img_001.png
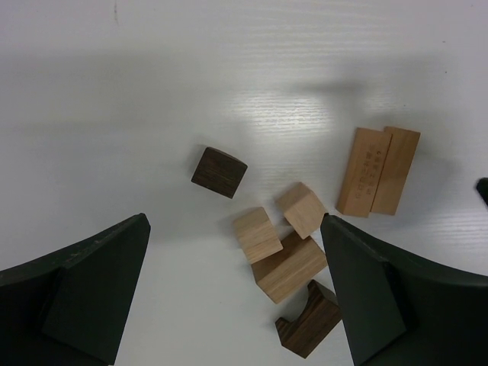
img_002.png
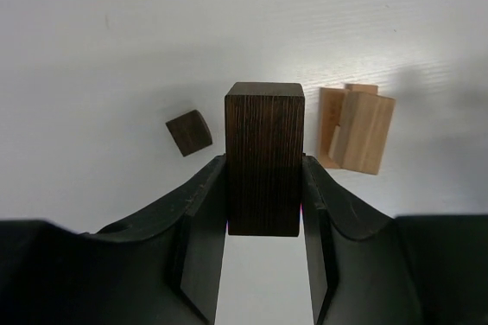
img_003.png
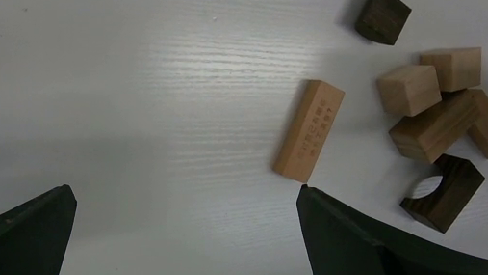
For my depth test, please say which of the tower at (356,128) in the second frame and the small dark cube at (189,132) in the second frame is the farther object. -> small dark cube
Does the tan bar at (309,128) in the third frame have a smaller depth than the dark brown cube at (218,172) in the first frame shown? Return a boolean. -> False
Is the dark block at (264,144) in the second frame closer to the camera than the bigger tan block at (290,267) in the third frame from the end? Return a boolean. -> True
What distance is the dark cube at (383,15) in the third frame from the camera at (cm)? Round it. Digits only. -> 27
